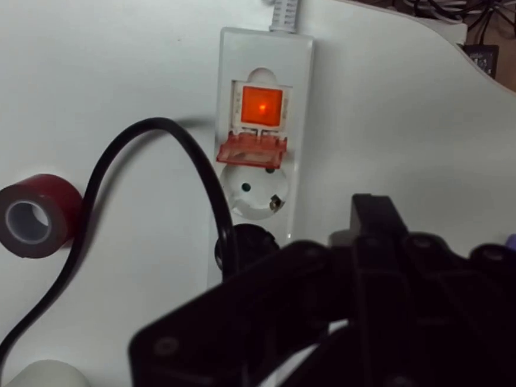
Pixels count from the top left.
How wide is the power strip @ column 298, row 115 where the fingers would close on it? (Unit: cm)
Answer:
Around 4.7cm across.
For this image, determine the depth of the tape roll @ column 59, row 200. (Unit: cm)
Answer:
It's 27.7cm away.
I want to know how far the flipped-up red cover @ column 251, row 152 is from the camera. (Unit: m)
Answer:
That's 0.224m.
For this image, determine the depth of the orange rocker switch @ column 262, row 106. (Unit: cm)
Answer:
That's 23.1cm.
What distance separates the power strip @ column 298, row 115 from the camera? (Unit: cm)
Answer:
It's about 23.1cm away.
